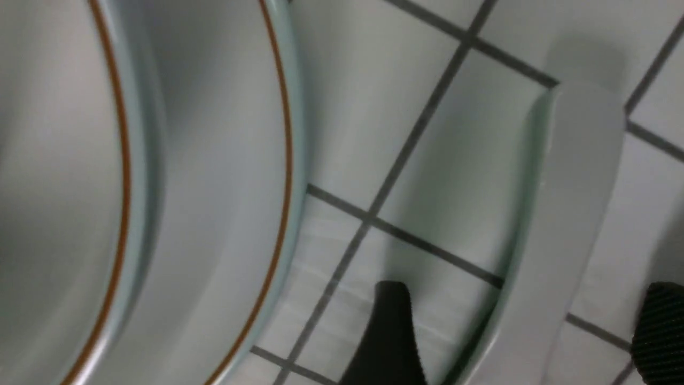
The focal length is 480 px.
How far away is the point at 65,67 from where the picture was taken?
3.91 inches

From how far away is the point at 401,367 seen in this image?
0.275 ft

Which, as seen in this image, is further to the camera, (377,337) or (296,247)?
(296,247)

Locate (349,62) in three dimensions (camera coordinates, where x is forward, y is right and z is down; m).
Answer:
(0.102, 0.001, -0.029)

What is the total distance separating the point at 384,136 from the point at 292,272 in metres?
0.04

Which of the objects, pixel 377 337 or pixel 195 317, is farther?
pixel 195 317

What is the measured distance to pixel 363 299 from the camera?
11.6cm

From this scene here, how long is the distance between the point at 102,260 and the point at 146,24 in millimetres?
52

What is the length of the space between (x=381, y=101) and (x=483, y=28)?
0.03 m

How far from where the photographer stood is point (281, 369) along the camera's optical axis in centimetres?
12.1

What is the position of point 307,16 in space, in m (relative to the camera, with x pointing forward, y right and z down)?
(0.100, -0.007, -0.038)

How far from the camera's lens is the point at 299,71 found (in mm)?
99

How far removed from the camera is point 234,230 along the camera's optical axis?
10.9 centimetres

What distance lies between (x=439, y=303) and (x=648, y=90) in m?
0.07

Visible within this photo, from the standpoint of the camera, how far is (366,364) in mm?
85

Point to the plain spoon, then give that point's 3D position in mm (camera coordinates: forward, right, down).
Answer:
(572,202), at (107, 51, 1)

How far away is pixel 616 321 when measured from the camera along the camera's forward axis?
0.12m
